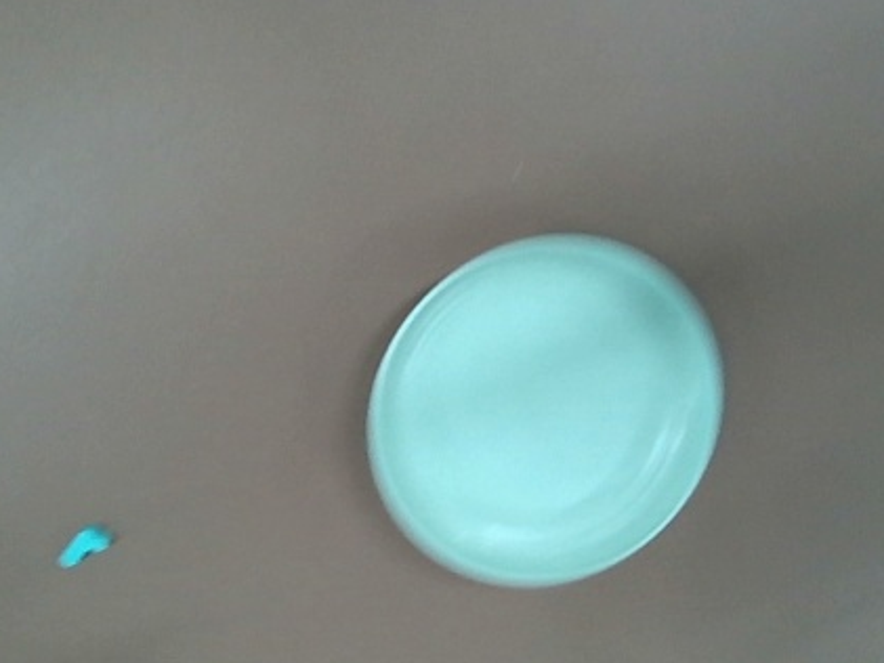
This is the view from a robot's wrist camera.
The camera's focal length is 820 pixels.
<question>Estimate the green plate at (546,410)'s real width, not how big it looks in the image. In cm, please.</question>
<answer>I'd estimate 20.6 centimeters.</answer>
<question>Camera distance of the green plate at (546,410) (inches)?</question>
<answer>Its depth is about 18.5 inches.</answer>
